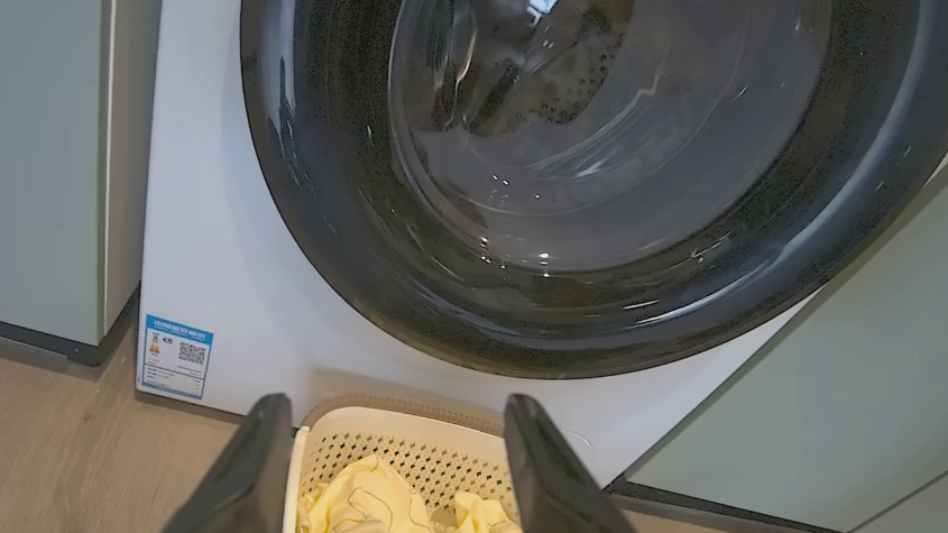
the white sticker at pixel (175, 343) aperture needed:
6.8 cm
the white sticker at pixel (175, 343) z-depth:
57.2 cm
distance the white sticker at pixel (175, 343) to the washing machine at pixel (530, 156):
39.3 cm
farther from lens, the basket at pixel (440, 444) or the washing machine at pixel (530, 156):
the basket
